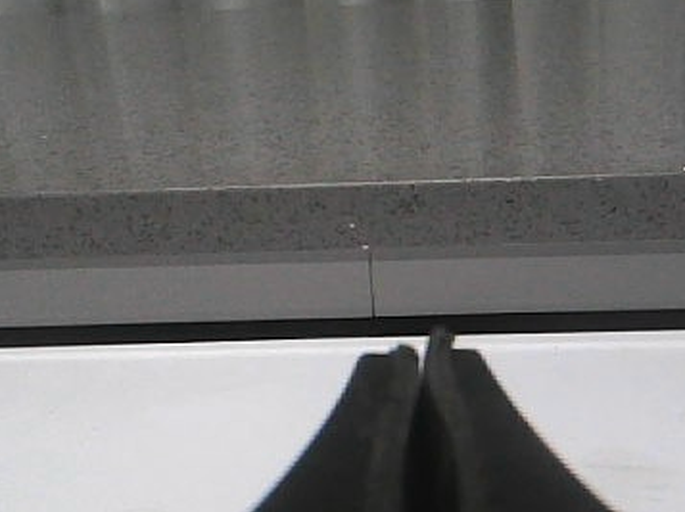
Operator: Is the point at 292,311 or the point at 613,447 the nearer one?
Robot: the point at 613,447
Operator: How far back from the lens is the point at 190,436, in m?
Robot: 0.482 meters
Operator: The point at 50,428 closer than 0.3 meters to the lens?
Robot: no
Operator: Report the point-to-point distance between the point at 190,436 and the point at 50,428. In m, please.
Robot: 0.075 meters
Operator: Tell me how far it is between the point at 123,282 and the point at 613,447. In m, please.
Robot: 0.292 meters
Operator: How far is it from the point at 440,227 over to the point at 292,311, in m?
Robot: 0.107 meters
